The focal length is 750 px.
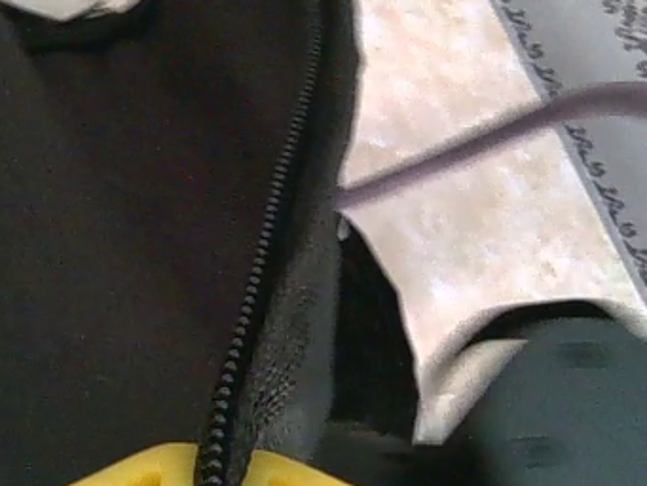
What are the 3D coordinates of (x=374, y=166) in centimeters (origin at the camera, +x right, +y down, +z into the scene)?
(3.3, -5.2, 51.5)

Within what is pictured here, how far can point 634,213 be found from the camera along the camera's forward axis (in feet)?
2.269

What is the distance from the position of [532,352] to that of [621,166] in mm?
566

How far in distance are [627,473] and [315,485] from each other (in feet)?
0.321

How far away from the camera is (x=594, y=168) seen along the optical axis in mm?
704

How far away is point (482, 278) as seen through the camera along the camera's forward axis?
0.541m

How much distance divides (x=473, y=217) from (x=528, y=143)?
9.8cm

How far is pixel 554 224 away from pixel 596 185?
0.136 metres

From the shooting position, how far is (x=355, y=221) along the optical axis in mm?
493

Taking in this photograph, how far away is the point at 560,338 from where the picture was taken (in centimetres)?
17.1

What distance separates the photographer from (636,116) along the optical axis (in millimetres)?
657

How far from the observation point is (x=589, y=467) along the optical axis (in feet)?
0.513

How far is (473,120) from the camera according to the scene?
583 millimetres

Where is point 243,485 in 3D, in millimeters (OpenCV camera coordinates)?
(-9, 26, 82)

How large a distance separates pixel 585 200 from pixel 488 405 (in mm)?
501

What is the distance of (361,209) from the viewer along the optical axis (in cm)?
49.8

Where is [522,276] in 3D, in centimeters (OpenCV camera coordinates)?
(14.0, 2.3, 56.2)

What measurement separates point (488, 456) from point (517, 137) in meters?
0.473
